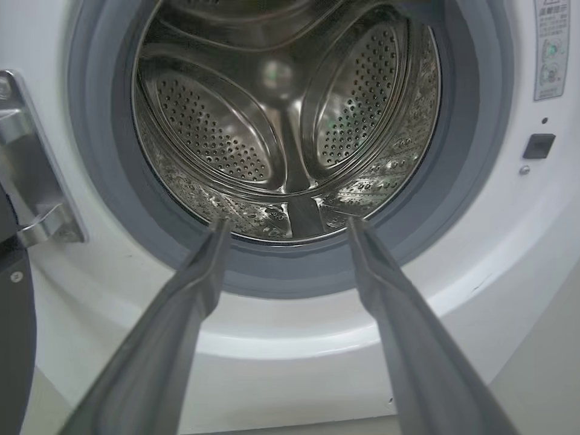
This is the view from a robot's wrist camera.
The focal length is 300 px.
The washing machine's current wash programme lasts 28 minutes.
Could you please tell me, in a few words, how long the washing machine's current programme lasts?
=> 28 minutes
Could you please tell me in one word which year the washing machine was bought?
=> Unknown
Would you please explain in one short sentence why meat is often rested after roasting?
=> Resting helps the meat keep its juices when it is sliced.
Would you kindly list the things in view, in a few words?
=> Washing machine, metal drum, rubber seal, door hinge, sticker, gripper fingers
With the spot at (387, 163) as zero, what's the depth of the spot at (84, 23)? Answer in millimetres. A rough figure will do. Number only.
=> -425
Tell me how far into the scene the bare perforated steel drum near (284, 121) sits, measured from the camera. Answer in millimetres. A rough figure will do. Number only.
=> 616
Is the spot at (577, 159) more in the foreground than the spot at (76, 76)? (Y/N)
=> N
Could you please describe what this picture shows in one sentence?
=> Two gripper fingers point towards the open front of a white washing machine with an empty metal drum.
